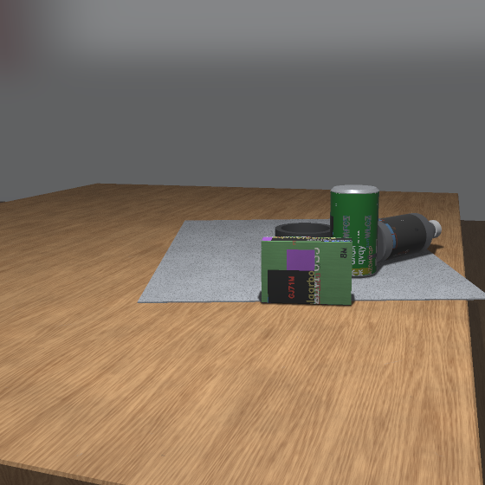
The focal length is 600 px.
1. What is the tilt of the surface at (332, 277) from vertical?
0°
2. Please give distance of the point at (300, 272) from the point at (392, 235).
0.24 m
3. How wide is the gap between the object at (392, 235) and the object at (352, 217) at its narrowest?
0.03 m
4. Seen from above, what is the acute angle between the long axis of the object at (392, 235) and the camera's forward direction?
52°
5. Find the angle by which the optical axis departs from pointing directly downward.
78°
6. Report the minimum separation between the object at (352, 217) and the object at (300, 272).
0.09 m
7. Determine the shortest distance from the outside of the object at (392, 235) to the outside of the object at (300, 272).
0.17 m
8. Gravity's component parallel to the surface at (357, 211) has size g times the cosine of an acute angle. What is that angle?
0°
